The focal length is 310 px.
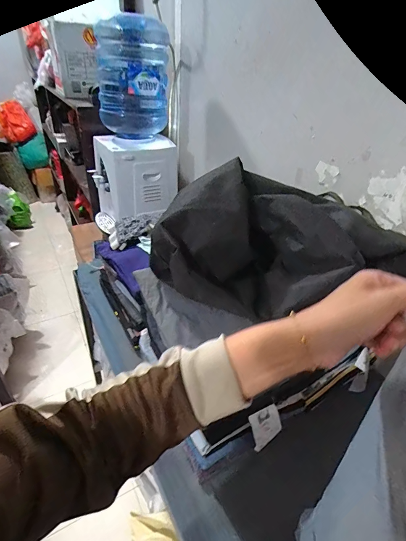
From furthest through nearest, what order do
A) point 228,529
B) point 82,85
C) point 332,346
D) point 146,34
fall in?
point 82,85, point 146,34, point 228,529, point 332,346

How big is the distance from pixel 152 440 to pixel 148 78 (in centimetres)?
116.2

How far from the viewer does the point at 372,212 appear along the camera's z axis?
2.458 feet

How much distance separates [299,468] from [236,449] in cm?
11.9

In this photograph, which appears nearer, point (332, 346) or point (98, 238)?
point (332, 346)

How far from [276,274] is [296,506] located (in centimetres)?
39.8

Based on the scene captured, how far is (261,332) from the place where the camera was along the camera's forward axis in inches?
10.41

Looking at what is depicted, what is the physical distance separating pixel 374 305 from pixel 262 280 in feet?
1.30

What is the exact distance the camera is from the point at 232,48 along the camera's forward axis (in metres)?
1.05

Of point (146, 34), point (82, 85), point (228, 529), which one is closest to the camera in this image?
point (228, 529)

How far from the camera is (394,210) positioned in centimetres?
69.6

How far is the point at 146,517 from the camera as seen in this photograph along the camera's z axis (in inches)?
40.94

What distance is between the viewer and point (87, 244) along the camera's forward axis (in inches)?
57.45

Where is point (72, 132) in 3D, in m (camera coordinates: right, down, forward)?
(-0.851, -0.906, 2.042)

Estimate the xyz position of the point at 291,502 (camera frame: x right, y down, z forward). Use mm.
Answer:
(151, 394, 530)

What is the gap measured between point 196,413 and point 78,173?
7.369 feet

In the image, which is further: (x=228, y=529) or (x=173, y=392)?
(x=228, y=529)

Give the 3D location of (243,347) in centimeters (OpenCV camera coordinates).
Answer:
(3.5, 6.5, 26.4)

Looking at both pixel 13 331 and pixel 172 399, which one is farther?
pixel 13 331

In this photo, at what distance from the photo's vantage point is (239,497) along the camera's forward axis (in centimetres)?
56.1

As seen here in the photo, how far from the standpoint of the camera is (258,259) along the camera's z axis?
0.60m

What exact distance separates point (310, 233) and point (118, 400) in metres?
0.42

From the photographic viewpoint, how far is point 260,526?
51.9 cm
